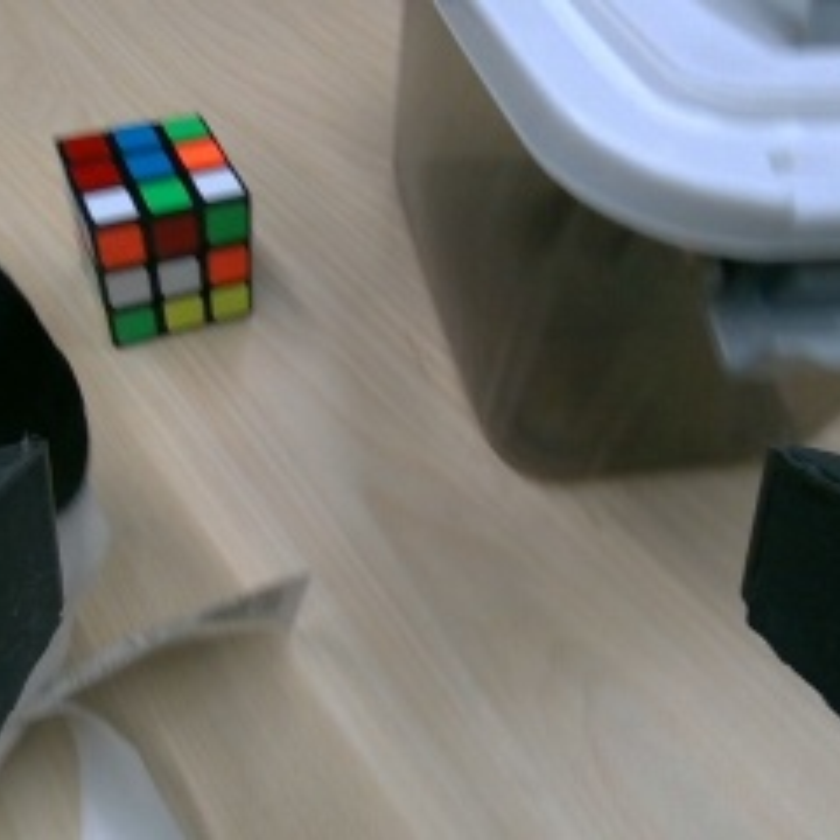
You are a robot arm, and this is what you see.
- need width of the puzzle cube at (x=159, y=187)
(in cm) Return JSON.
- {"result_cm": 5.7}
